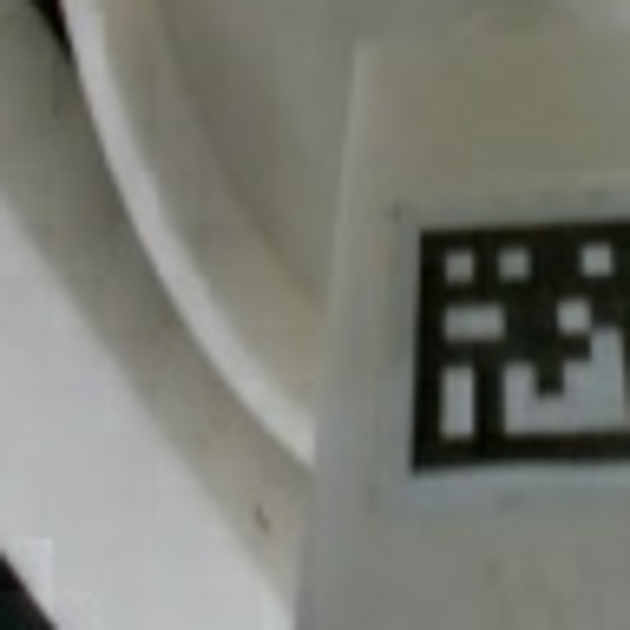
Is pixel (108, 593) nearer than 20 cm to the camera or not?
yes
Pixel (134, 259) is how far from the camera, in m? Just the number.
0.129
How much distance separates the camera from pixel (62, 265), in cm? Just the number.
12.5
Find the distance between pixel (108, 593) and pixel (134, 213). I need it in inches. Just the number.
1.1
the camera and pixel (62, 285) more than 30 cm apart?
no
